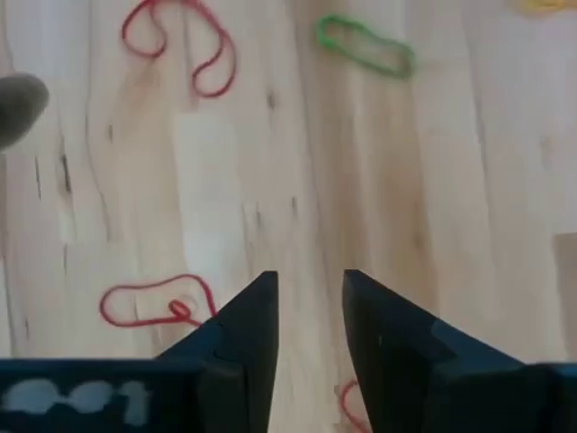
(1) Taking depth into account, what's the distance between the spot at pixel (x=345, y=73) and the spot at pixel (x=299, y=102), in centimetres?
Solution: Around 3.9 centimetres
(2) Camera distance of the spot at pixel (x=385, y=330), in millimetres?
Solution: Around 76 millimetres
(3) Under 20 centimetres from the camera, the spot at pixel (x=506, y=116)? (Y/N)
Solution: N
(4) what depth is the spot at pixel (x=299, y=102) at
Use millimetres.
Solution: Around 278 millimetres
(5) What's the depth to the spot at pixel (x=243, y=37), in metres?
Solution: Around 0.279 metres
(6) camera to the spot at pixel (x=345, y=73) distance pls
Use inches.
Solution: Around 11.0 inches
